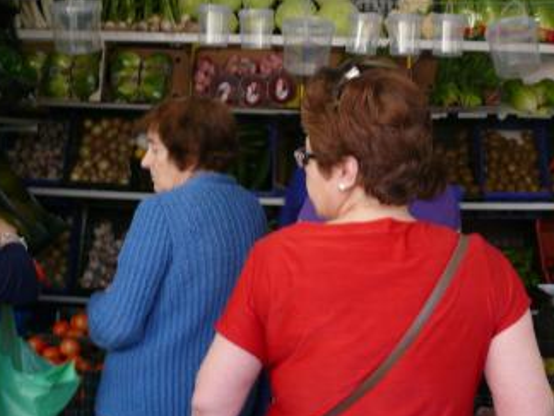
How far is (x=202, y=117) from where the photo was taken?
9.30 ft

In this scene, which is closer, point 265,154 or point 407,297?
point 407,297

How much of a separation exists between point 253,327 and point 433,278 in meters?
0.32

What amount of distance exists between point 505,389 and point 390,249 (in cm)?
34

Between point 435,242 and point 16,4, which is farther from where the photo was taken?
point 16,4

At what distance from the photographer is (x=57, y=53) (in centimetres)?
598

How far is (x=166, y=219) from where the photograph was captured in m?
2.66

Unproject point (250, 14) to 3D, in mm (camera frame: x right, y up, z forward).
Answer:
(-116, 852, 5027)

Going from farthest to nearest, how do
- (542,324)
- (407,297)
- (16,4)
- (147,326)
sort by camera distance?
(16,4)
(542,324)
(147,326)
(407,297)

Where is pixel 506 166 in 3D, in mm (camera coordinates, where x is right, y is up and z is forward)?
(1263, 225, 6174)

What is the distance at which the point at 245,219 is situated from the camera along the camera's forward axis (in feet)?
9.18

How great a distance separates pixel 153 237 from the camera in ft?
8.69

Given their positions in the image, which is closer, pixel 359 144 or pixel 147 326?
pixel 359 144

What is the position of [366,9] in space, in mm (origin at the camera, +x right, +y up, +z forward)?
(527, 1160, 6650)

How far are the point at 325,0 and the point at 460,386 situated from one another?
14.8 ft

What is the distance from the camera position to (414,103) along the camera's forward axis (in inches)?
78.3

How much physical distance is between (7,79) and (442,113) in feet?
8.18

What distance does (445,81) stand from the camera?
240 inches

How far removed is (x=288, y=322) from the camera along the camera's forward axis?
1.92 m

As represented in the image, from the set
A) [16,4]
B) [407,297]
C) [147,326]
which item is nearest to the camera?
[407,297]

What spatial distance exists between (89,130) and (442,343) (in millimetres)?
4498

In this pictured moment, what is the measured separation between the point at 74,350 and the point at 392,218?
1.76m

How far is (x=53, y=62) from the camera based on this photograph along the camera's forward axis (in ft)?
19.6
